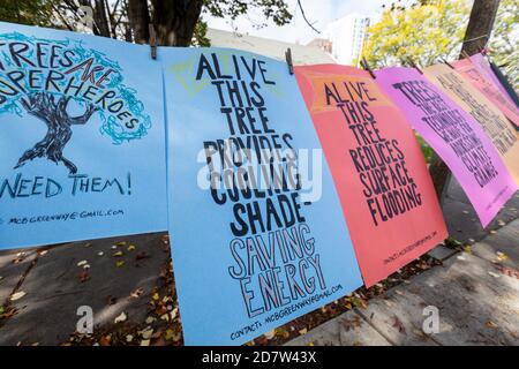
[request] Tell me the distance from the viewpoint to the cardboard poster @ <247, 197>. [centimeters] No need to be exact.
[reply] 71 cm
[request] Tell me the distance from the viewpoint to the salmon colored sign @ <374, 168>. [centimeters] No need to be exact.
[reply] 93 cm
